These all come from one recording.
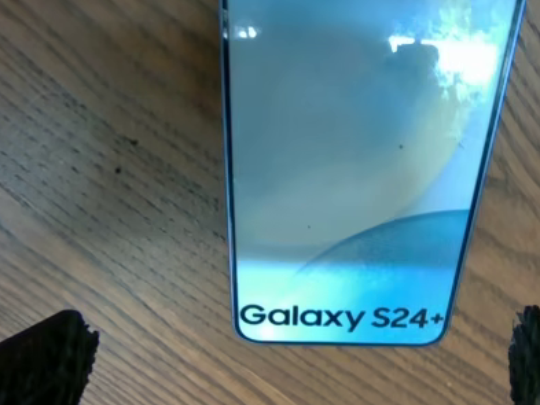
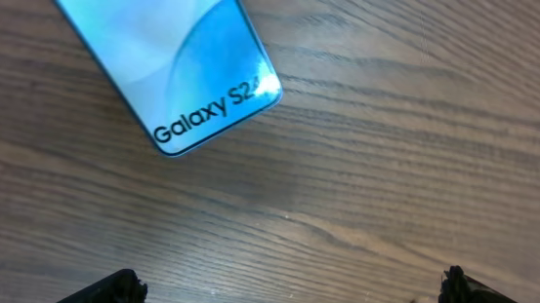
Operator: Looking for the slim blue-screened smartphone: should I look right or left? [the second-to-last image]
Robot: Right
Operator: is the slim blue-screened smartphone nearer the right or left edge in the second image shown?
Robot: Left
